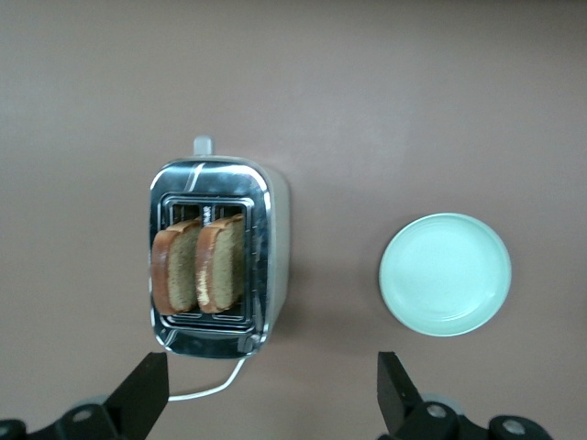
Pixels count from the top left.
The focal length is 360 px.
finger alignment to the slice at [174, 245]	Left by 13 cm / up by 2 cm.
